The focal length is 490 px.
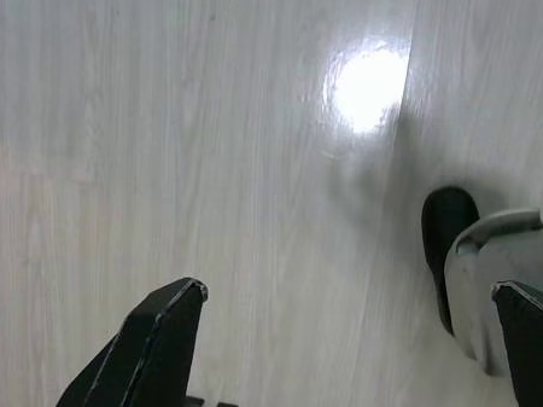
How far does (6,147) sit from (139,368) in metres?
0.748

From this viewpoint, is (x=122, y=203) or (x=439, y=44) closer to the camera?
(x=439, y=44)

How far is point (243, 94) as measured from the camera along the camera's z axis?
0.647m

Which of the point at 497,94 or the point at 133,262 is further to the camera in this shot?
the point at 133,262

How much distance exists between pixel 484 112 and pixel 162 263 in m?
0.471

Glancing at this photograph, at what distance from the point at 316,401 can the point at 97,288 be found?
359mm

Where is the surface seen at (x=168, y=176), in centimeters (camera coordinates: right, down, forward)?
(-13.8, -3.5, 68.6)

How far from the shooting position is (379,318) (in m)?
0.651

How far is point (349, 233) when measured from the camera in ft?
2.114

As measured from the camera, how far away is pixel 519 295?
0.096 metres

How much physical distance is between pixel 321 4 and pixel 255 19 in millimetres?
85

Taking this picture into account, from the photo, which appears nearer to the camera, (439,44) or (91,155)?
(439,44)

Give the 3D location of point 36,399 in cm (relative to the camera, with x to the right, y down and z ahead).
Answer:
(-37.0, 31.0, 79.7)

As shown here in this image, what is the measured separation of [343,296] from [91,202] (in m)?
0.376

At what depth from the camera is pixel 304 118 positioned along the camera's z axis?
634 millimetres

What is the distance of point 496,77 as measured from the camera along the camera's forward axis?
567 millimetres

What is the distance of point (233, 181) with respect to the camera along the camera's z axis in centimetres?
66.9

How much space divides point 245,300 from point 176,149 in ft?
0.745

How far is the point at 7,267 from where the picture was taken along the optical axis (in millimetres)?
766

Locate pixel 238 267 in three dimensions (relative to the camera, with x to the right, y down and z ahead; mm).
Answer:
(-45, 89, 688)

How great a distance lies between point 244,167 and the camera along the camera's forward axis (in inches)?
26.08
